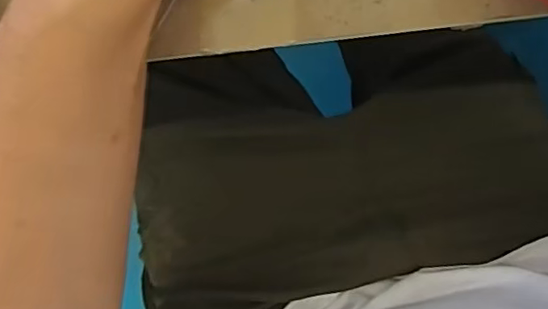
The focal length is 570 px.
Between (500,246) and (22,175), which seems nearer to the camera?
(22,175)

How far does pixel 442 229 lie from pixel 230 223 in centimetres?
16.0

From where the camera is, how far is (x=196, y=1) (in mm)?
272

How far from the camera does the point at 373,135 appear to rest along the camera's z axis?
0.458 metres

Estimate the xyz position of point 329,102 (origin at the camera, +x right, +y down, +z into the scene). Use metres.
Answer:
(0.059, -0.054, 0.586)

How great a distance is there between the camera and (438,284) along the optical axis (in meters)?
0.372

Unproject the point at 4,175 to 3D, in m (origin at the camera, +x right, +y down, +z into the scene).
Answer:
(-0.098, 0.007, 0.237)

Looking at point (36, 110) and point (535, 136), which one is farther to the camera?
point (535, 136)

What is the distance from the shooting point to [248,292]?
448mm

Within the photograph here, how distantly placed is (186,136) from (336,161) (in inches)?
4.71

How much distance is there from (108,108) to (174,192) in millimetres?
248

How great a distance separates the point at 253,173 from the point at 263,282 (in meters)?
0.081

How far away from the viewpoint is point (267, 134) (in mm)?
457

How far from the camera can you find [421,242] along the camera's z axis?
1.306ft

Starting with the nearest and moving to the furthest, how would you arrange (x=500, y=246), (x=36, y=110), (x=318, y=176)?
1. (x=36, y=110)
2. (x=500, y=246)
3. (x=318, y=176)

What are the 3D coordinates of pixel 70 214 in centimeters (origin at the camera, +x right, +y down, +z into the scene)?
(-8.0, 2.3, 25.5)

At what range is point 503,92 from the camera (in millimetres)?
472

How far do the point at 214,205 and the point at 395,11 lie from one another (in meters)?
0.244

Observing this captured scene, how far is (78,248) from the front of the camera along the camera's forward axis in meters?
0.265

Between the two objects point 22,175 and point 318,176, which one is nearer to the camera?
point 22,175

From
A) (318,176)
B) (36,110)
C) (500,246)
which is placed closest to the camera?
(36,110)

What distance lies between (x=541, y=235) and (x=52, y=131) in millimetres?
335

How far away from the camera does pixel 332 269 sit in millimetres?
409
